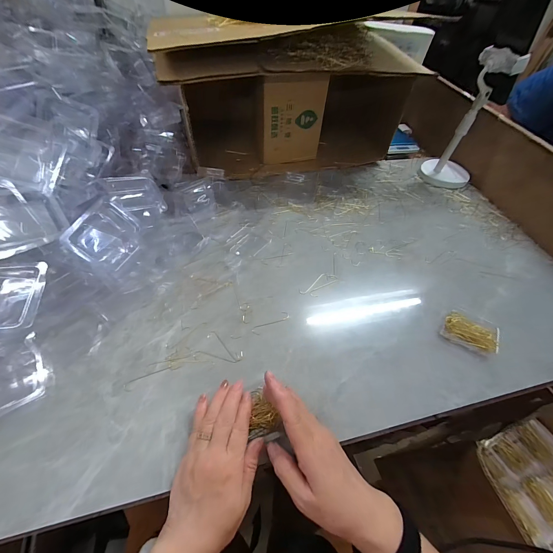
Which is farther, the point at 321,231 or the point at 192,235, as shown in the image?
the point at 321,231

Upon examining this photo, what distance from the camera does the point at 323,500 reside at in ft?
0.81

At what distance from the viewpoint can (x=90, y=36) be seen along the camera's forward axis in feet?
1.71

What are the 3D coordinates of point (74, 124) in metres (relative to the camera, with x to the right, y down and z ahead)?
(-0.340, -0.255, 0.450)

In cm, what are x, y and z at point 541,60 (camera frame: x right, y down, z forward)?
(118.8, -96.9, 120.1)

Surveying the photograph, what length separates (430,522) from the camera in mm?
562

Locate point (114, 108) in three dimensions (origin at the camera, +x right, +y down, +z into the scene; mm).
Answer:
(-301, -311, 497)

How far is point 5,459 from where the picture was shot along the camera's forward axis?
11.94 inches

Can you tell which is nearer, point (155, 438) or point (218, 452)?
point (218, 452)

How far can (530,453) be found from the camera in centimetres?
56.3

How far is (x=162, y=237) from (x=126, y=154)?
7.92 inches

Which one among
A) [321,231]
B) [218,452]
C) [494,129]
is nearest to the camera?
[218,452]

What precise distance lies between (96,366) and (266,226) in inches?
14.34

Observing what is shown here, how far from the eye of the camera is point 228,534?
0.26 meters

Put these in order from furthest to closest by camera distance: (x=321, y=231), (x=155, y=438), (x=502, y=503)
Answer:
(x=321, y=231), (x=502, y=503), (x=155, y=438)

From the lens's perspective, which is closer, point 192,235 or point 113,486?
point 113,486

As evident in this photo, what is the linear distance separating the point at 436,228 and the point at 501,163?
0.28 meters

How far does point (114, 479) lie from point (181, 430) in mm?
78

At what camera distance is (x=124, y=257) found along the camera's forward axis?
1.484 ft

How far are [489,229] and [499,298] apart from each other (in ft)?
0.72

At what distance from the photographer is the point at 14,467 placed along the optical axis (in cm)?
30.0

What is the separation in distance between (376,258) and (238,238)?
10.68 inches

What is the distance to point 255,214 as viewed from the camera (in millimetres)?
571
